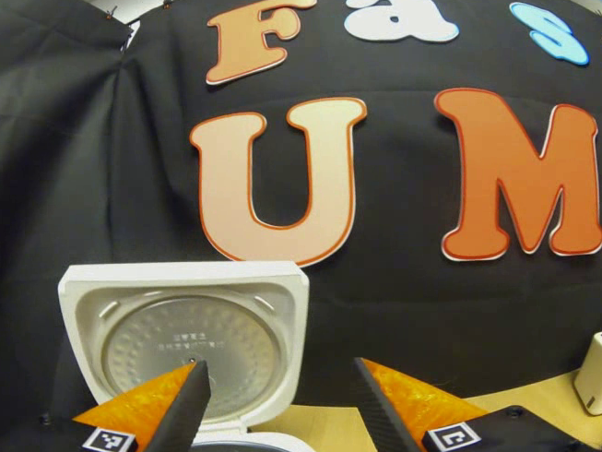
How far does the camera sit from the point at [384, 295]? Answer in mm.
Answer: Somewhere near 424 millimetres.
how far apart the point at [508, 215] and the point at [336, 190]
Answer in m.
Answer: Somewhere around 0.260 metres.
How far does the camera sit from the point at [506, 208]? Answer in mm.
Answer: I'd say 349 millimetres.
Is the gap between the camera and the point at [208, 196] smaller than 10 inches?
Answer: No.
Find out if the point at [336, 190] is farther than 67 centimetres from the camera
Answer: No.
